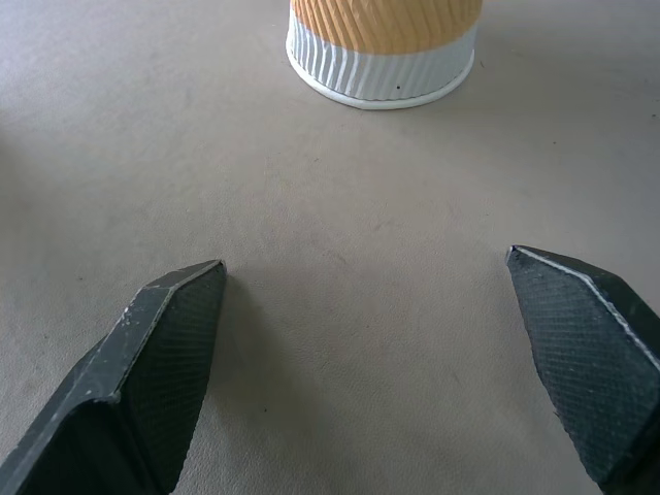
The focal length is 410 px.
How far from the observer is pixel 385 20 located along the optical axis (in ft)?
0.367

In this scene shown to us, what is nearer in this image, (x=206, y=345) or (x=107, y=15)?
(x=206, y=345)

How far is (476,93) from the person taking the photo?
14.2 cm

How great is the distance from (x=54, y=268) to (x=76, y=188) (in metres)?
0.027

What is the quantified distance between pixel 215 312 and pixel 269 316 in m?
0.015

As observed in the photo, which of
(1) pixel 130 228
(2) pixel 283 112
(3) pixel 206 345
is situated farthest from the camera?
(2) pixel 283 112

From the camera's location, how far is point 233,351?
0.312 ft

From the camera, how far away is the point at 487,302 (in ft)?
0.335

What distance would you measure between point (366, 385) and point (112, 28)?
0.549 feet

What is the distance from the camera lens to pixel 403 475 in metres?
0.082

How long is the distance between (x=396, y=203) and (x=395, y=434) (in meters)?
0.061

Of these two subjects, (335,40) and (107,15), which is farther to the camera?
(107,15)

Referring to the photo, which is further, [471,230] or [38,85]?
[38,85]

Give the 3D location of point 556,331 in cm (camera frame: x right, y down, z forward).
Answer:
(4.5, 1.6, 7.9)

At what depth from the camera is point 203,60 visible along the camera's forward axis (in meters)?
0.149

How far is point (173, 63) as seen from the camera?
148 mm

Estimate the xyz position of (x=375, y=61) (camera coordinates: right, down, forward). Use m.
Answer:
(0.014, -0.057, 0.122)

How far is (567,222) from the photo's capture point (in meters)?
0.114

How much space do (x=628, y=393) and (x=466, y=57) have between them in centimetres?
11.6

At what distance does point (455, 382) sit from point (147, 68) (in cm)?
14.7

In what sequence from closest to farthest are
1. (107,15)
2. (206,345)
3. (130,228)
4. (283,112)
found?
(206,345), (130,228), (283,112), (107,15)

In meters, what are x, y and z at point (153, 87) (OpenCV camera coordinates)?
(-0.063, -0.058, 0.141)

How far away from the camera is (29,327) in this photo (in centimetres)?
9.7
